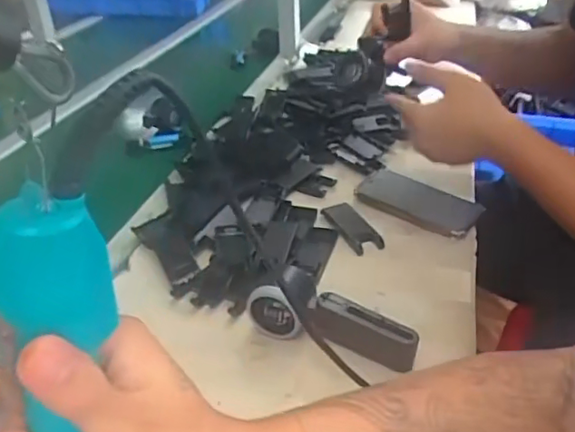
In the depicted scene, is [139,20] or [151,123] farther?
[139,20]

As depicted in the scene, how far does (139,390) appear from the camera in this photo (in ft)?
0.86

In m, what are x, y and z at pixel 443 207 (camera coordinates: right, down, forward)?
(0.215, -0.012, 0.804)

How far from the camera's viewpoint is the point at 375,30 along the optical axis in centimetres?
82.6

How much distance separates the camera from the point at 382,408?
1.126 feet

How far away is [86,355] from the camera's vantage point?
9.26 inches

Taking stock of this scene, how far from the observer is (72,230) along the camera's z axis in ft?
0.73

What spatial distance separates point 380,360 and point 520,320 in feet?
1.45

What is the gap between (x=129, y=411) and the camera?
24.6 cm

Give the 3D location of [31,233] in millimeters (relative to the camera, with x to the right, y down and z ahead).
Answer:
(-93, 6, 212)

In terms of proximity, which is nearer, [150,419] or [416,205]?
[150,419]

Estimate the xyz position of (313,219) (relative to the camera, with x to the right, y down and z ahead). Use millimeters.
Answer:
(35, 4, 776)

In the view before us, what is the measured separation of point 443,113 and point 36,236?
54.0 cm

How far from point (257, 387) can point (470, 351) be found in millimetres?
221

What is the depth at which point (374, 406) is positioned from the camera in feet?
1.13

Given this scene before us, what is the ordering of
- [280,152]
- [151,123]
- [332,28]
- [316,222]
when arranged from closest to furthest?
[316,222]
[280,152]
[151,123]
[332,28]

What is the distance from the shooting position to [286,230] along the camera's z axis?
2.438 feet

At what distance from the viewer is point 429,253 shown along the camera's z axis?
27.94 inches

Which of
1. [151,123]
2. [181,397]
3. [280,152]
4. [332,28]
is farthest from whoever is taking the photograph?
[332,28]

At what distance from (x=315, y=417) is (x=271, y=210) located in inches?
19.84

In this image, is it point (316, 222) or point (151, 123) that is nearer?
point (316, 222)

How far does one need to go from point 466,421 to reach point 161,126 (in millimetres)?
812

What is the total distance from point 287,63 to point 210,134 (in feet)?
1.31
